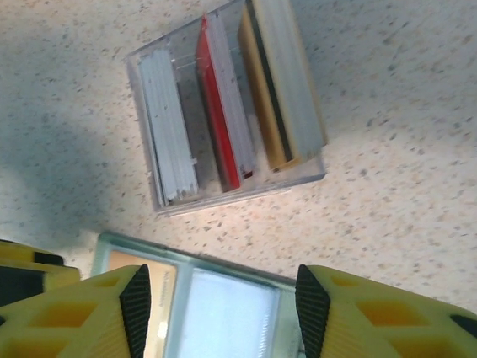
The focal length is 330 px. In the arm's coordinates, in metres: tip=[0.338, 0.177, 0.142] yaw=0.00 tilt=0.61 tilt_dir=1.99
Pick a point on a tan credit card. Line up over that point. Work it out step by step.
Tan credit card: pixel (162, 273)
Going straight down, the gripper lands at: (277, 228)
Error right in the picture ≈ -0.080 m
Error up in the picture ≈ -0.032 m
Picture right, in the arm's axes = (cos(yaw), sin(yaw)) = (cos(0.00), sin(0.00)) = (1.000, 0.000)
Picture up, in the arm's axes = (-sin(yaw), cos(yaw)) = (0.000, 1.000)
Move = error right * picture right + error up * picture up = -0.080 * (1.000, 0.000) + (-0.032) * (0.000, 1.000) = (-0.080, -0.032) m
Target = tip + move = (0.338, 0.177) + (-0.080, -0.032) = (0.258, 0.145) m
Distance to move = sqrt((-0.080)^2 + (-0.032)^2) = 0.086 m
Lined up to begin with (within 0.02 m)? 0.086 >= 0.02, so no
